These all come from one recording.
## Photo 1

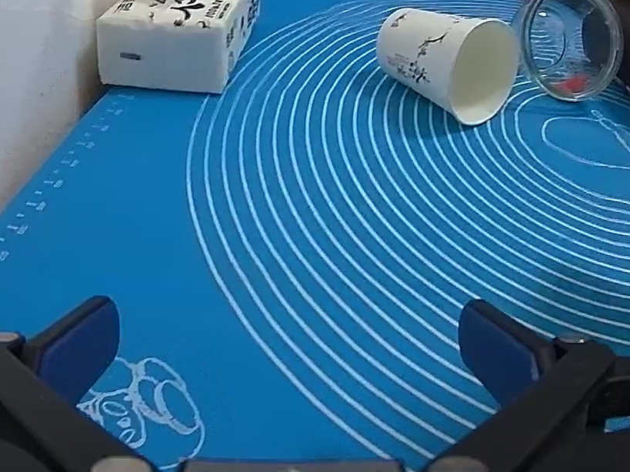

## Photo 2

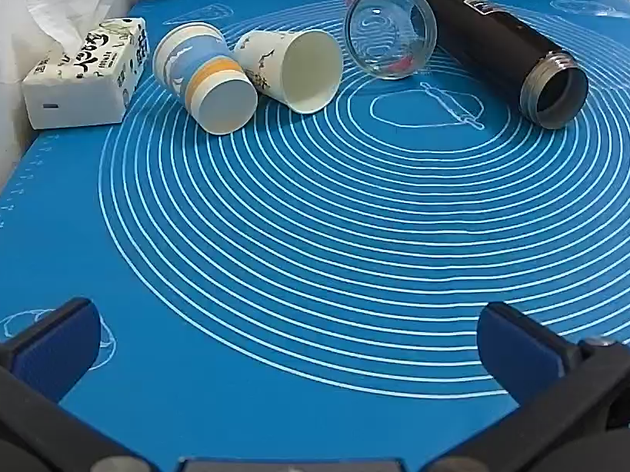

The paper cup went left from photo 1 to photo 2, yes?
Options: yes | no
yes
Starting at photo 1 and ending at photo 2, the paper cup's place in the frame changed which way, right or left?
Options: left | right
left
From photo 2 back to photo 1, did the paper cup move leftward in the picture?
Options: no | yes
no
